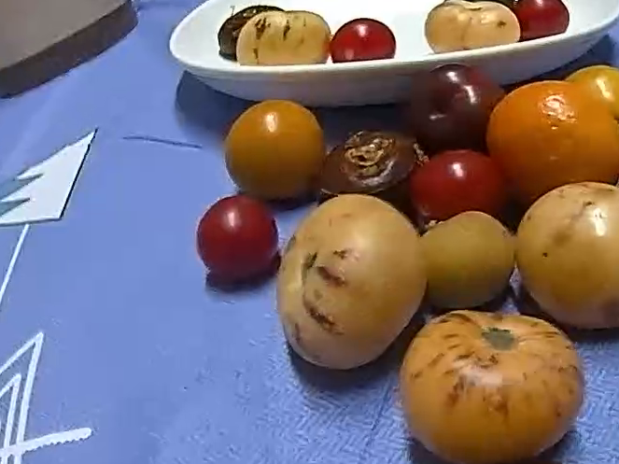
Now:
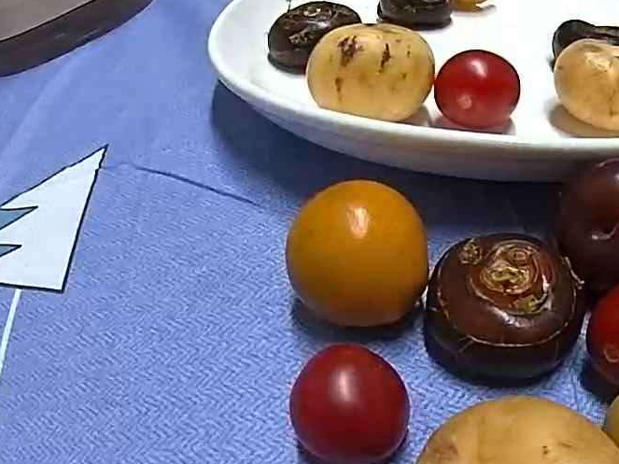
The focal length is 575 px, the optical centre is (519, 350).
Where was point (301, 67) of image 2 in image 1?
[235, 49]
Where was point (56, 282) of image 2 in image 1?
[56, 214]
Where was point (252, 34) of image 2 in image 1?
[207, 36]
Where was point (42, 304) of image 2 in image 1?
[44, 230]
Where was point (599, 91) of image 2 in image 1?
[452, 33]
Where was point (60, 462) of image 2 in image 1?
[48, 318]
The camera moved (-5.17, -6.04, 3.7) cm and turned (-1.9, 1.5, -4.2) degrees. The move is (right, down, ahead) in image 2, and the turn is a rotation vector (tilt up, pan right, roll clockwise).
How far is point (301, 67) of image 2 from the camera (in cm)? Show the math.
Match in image 1: (235, 49)
Lens distortion: too large to triangulate
Depth by eye: about 21.8 cm
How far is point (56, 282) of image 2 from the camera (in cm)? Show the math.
Match in image 1: (56, 214)
Lens distortion: too large to triangulate
Depth by eye: about 15.2 cm
